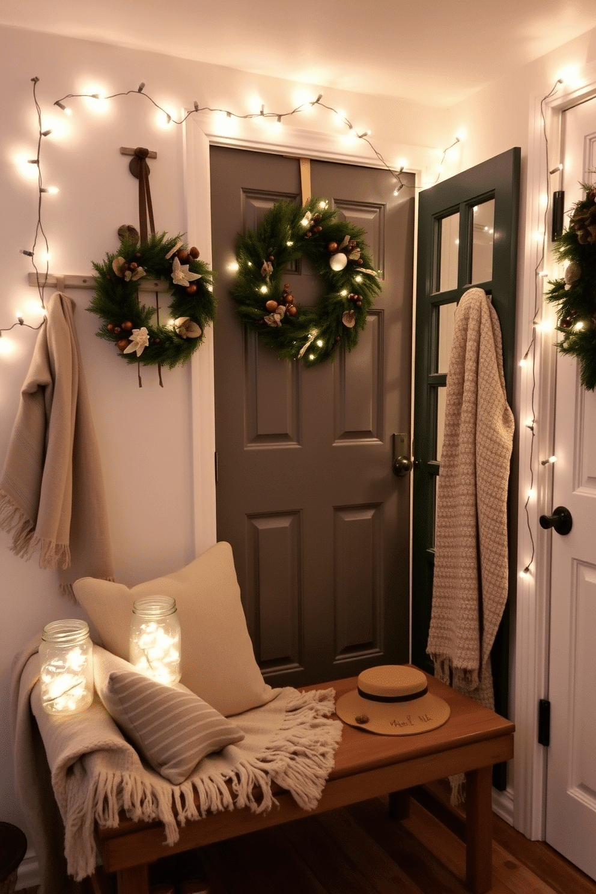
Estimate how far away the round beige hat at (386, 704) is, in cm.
197.2
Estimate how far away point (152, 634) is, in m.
1.79
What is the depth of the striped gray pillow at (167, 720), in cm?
152.1
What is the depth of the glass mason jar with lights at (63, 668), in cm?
166.0
